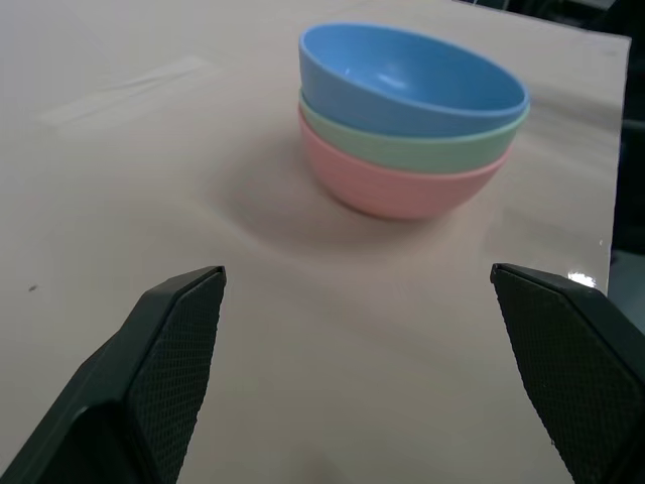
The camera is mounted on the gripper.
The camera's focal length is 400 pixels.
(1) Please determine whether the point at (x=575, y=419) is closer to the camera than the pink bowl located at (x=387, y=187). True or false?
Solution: True
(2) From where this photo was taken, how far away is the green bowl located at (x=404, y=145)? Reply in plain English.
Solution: The distance between the lens and the green bowl located at (x=404, y=145) is 19.7 cm.
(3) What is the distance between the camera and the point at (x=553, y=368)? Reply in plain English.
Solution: The estimated depth of the point at (x=553, y=368) from the camera is 7.6 cm.
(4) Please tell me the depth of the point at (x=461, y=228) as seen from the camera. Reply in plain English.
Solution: The point at (x=461, y=228) lies at roughly 25.5 cm from the camera.
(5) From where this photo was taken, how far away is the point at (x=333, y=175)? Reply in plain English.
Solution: The point at (x=333, y=175) is at a depth of 23.4 cm.
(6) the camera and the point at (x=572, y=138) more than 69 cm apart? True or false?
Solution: False
